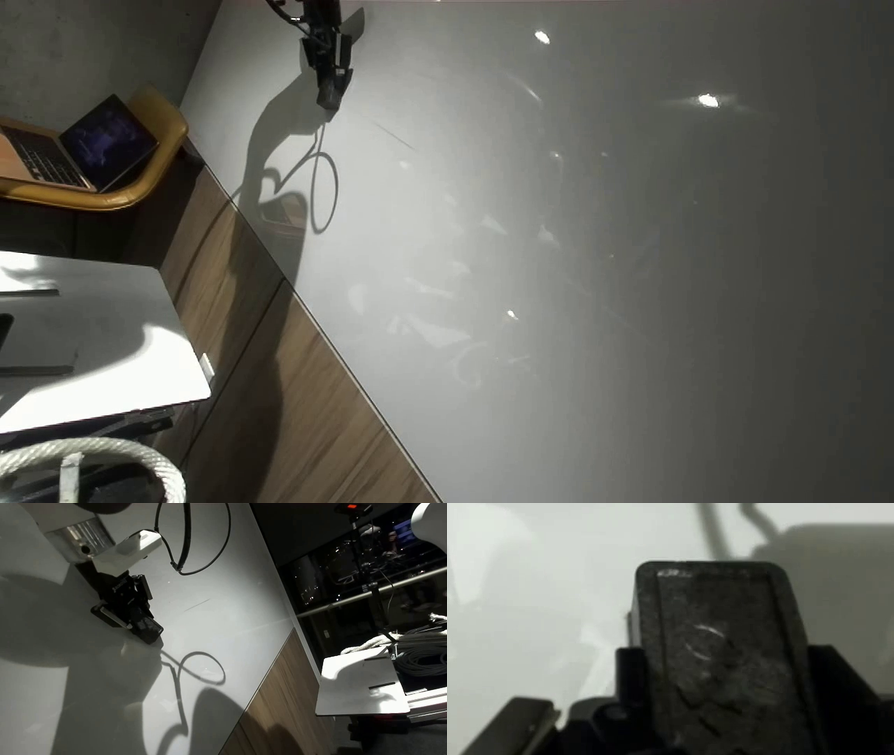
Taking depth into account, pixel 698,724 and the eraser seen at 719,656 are 0.02 metres apart.
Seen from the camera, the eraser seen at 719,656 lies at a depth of 0.16 metres.
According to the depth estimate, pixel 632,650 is 0.15 metres from the camera.
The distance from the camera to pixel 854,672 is 0.15 metres.
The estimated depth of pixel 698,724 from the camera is 0.15 metres.
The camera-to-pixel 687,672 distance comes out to 0.15 metres.
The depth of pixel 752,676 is 0.16 metres.
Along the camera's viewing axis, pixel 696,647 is 0.16 metres out.
